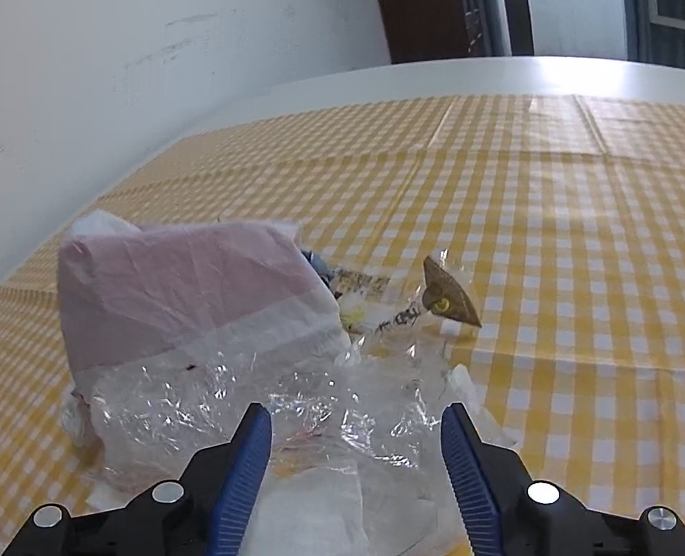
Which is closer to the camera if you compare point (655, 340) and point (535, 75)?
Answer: point (655, 340)
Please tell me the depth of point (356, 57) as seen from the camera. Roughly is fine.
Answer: approx. 179 centimetres
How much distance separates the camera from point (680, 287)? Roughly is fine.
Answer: approx. 20 centimetres
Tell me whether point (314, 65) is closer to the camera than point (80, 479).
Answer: no
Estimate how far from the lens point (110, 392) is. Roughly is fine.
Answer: approx. 14 centimetres
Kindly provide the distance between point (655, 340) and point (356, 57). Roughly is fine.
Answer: approx. 194 centimetres
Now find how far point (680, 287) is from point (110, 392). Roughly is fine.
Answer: approx. 31 centimetres
